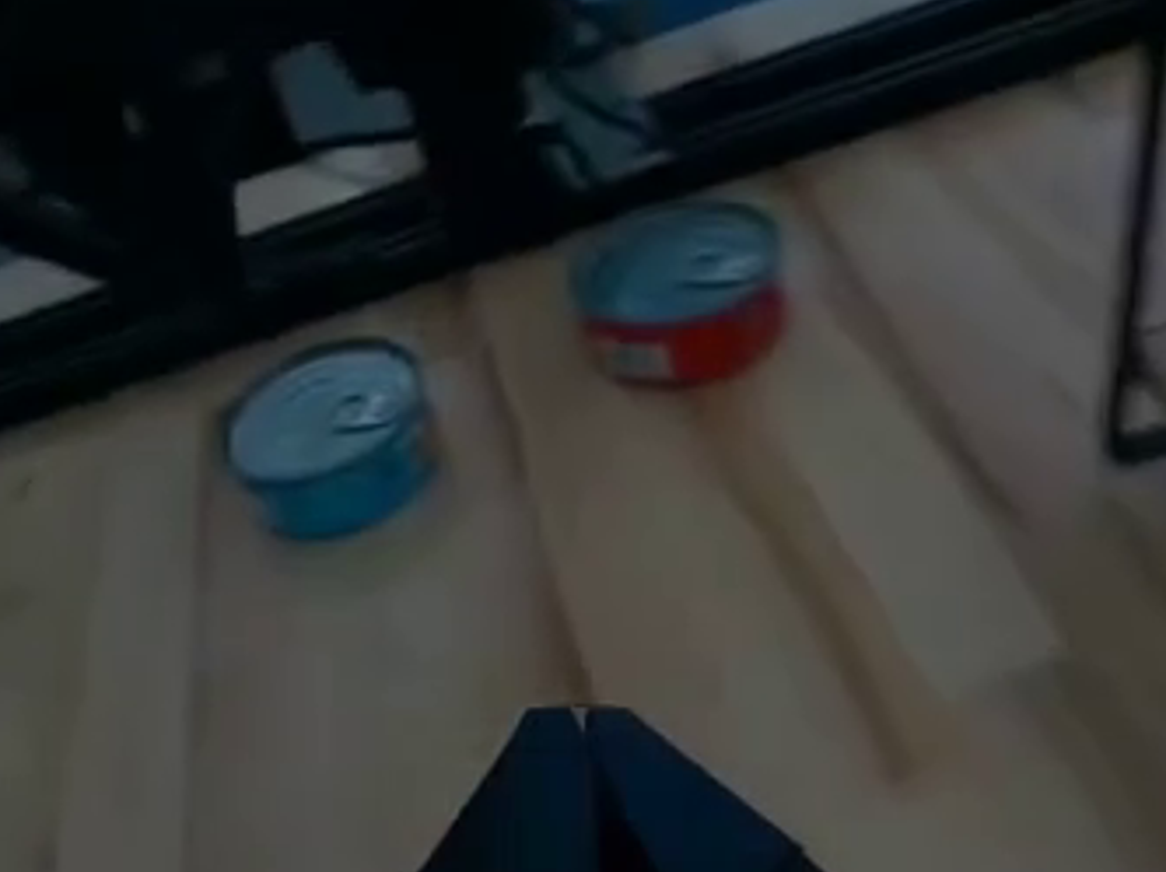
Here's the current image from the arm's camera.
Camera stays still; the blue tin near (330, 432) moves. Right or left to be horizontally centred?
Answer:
right
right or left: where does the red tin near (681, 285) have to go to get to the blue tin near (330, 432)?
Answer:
left
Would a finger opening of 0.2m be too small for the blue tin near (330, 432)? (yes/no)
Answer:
no
